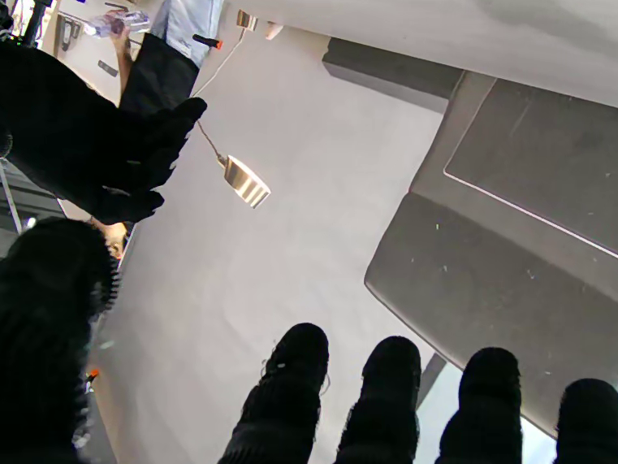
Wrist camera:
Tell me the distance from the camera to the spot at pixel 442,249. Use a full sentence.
The spot at pixel 442,249 has a depth from the camera of 0.600 metres.
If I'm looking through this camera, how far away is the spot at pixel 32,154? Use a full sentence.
In camera coordinates, the spot at pixel 32,154 has a depth of 0.338 metres.
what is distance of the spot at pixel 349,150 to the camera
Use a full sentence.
Seen from the camera, the spot at pixel 349,150 lies at a depth of 0.784 metres.
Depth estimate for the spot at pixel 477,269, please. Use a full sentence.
The estimated depth of the spot at pixel 477,269 from the camera is 0.561 metres.
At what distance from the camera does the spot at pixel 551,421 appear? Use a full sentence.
The distance from the camera to the spot at pixel 551,421 is 0.469 metres.
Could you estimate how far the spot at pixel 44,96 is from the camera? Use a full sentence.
The spot at pixel 44,96 appears at a camera distance of 0.345 metres.
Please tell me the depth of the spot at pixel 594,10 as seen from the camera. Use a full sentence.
The z-distance from the camera to the spot at pixel 594,10 is 0.315 metres.
